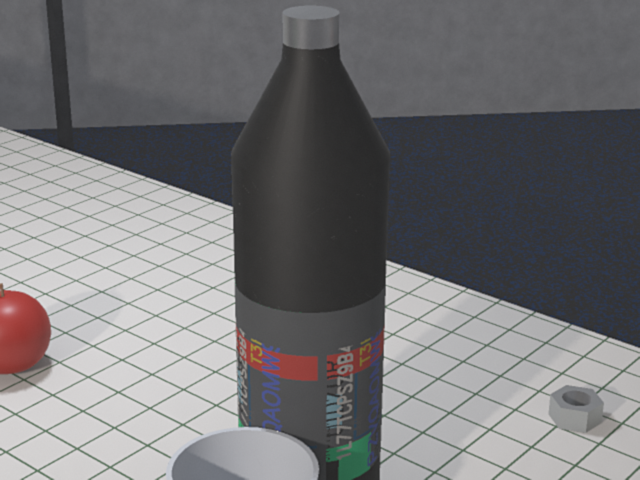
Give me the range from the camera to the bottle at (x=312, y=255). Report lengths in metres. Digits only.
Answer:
0.657
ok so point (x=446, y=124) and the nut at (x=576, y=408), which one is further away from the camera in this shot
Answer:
point (x=446, y=124)
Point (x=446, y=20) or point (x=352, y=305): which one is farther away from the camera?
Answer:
point (x=446, y=20)
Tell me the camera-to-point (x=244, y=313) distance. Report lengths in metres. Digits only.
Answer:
0.694
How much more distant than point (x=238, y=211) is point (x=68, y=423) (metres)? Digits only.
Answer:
0.178
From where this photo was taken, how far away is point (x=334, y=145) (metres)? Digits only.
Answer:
0.643
